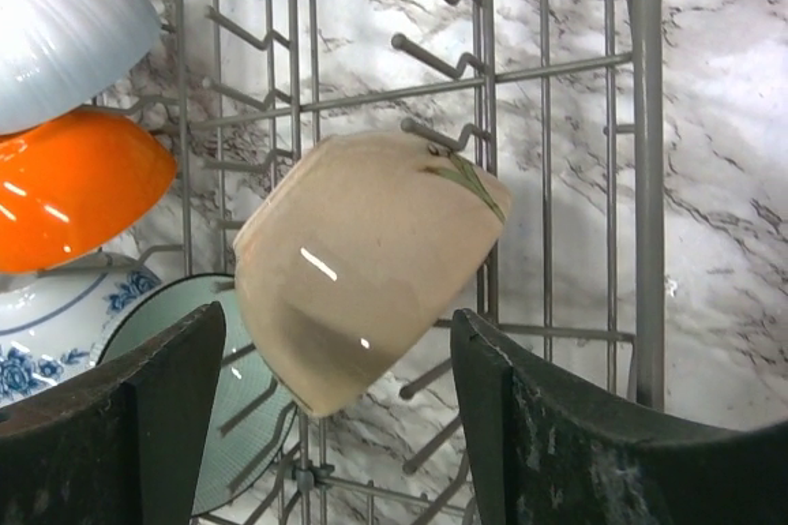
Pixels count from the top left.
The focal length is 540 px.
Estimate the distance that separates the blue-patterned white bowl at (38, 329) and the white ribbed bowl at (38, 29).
The estimated distance from the white ribbed bowl at (38, 29) to the blue-patterned white bowl at (38, 329) is 14.4 centimetres.

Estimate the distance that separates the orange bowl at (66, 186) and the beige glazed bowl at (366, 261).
The estimated distance from the beige glazed bowl at (366, 261) to the orange bowl at (66, 186) is 18.6 centimetres.

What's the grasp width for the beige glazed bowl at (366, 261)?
The beige glazed bowl at (366, 261) is roughly 9.1 centimetres across.

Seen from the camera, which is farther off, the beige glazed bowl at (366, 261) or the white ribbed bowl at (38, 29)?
Between the white ribbed bowl at (38, 29) and the beige glazed bowl at (366, 261), the one that lies farther from the camera is the white ribbed bowl.

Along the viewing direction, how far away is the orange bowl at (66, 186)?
The z-distance from the camera to the orange bowl at (66, 186) is 26.6 centimetres.

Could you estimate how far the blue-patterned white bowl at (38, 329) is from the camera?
From the look of it, the blue-patterned white bowl at (38, 329) is 26.5 centimetres from the camera.

